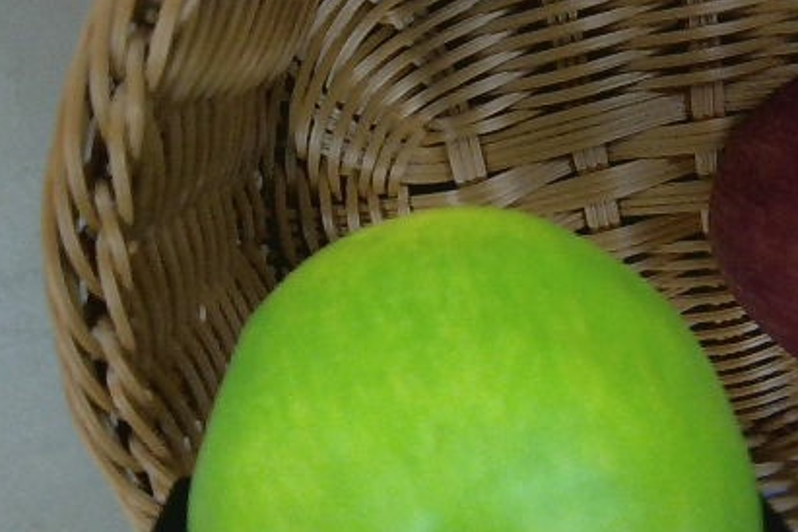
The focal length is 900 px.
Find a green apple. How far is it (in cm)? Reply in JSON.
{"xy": [474, 439], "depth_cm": 11.7}
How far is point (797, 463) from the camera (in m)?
0.263
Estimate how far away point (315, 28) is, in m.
0.219
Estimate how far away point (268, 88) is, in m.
0.218
